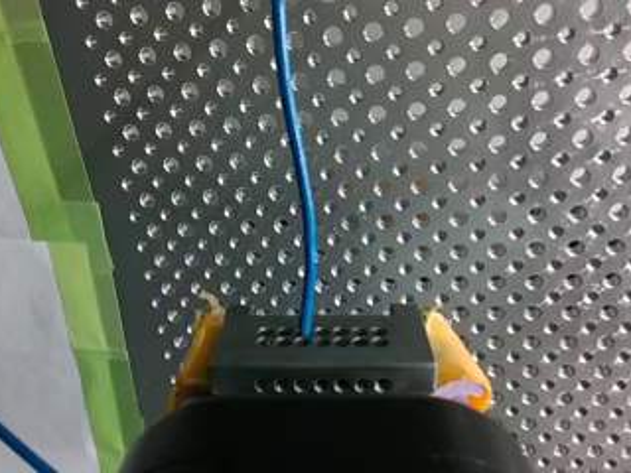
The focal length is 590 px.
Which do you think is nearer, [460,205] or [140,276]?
[460,205]

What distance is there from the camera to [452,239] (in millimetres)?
331

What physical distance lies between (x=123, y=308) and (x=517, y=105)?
0.268 meters

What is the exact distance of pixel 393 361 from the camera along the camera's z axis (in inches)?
3.95

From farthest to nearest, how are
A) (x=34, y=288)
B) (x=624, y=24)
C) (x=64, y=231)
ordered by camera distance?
(x=34, y=288), (x=64, y=231), (x=624, y=24)

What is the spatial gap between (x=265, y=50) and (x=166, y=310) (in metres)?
0.176

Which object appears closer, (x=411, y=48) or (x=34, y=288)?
(x=411, y=48)

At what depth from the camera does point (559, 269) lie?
0.328 m

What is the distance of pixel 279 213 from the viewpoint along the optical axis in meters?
0.342

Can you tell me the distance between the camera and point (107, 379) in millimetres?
414

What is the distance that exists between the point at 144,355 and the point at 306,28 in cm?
23.8

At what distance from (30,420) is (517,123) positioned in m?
0.405

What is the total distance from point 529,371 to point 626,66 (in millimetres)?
180

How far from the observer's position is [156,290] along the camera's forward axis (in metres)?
0.378

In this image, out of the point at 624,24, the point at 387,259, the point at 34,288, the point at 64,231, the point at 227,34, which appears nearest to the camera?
the point at 624,24

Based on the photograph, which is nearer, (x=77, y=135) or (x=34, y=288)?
(x=77, y=135)

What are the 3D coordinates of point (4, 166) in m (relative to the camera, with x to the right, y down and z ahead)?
(-0.188, -0.042, 0.361)

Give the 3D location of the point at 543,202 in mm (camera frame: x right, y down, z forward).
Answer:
(120, -18, 315)

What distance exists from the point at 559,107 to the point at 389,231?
106 millimetres

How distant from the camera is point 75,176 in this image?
13.98 inches

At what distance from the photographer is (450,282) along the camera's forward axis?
342 millimetres

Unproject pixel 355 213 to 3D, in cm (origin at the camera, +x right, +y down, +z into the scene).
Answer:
(2.3, -1.3, 33.5)

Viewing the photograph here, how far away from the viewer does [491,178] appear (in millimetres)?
317
